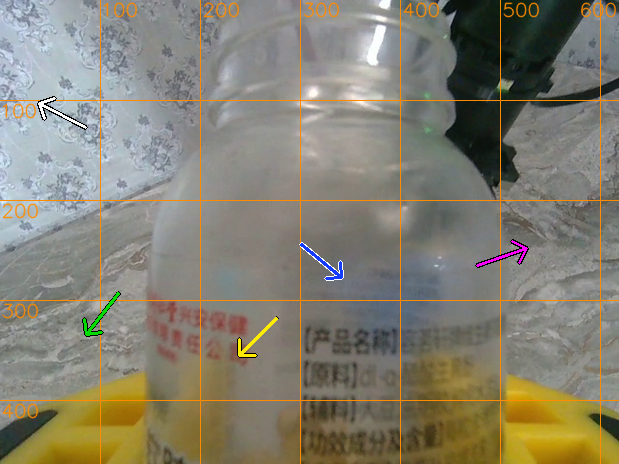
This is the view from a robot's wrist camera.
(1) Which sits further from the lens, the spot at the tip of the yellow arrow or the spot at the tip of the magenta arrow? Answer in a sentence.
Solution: Looking at the spot at the tip of the magenta arrow and the spot at the tip of the yellow arrow, the one further back is the spot at the tip of the magenta arrow.
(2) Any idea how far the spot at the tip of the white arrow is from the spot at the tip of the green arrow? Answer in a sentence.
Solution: Between the spot at the tip of the white arrow and the spot at the tip of the green arrow, the distance is 25.8 cm.
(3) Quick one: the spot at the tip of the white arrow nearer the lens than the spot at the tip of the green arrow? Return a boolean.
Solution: false
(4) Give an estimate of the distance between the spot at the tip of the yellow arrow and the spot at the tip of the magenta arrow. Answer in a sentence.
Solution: The distance of the spot at the tip of the yellow arrow from the spot at the tip of the magenta arrow is about 33.6 cm.
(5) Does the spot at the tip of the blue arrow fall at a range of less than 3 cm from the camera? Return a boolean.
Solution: false
